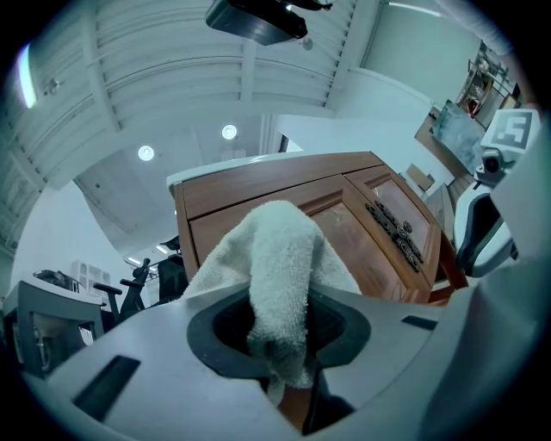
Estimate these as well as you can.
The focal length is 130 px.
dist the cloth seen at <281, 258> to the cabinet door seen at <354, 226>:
16 cm
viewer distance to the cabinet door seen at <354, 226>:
18 cm
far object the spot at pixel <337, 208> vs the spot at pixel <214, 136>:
the spot at pixel <214, 136>
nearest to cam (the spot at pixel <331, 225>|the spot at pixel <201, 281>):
the spot at pixel <201, 281>
